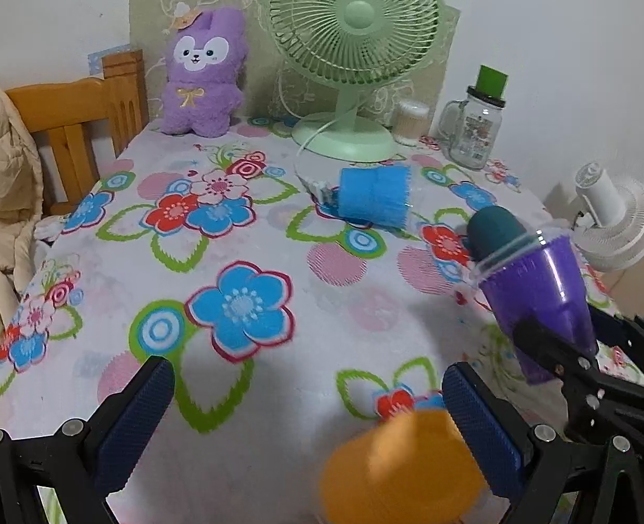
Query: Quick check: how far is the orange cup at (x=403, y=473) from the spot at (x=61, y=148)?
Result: Approximately 29.6 in.
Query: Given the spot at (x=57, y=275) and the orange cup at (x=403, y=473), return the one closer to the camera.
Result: The orange cup at (x=403, y=473).
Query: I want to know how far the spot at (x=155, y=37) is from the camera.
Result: Approximately 16.3 in.
